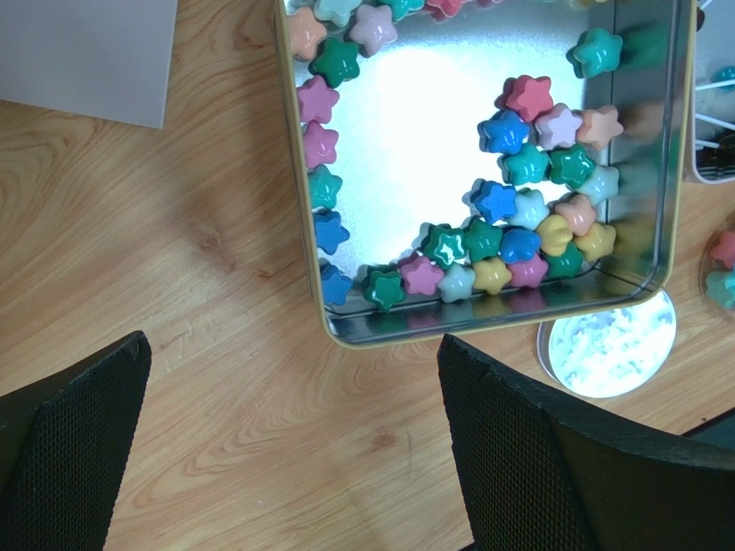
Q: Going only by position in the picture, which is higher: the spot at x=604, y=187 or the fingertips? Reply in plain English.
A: In the picture, the spot at x=604, y=187 appears higher than the fingertips.
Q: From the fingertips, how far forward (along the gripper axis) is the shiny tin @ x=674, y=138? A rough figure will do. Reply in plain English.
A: Looks like 13 cm.
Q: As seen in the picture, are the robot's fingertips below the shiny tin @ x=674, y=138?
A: Yes.
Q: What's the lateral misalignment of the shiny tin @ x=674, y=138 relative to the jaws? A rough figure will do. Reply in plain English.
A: 19 cm right, more or less.
